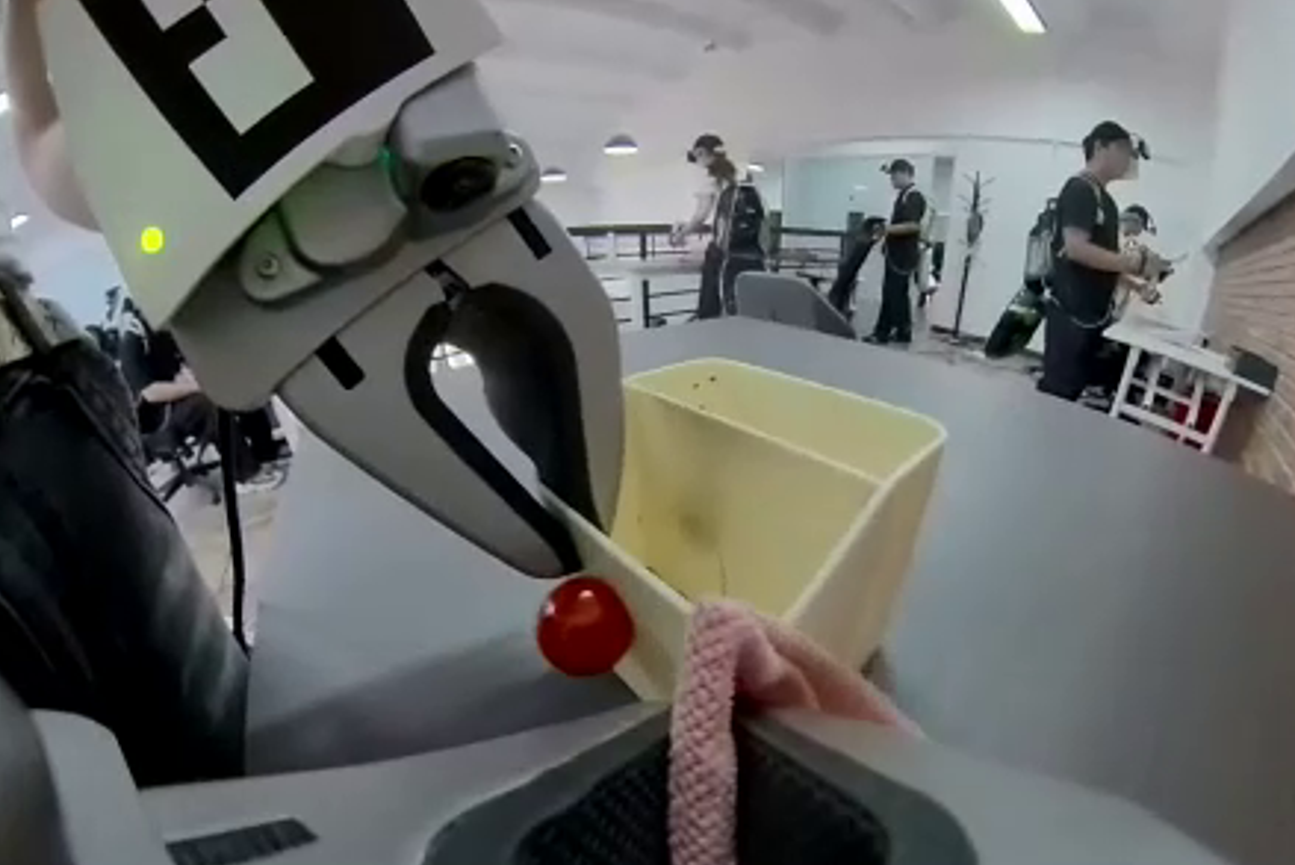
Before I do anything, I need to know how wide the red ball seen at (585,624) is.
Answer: I'd estimate 2.9 cm.
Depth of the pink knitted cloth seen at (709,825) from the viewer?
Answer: It's roughly 7.6 cm from the lens.
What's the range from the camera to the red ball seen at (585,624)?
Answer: Roughly 11.9 cm from the viewpoint.
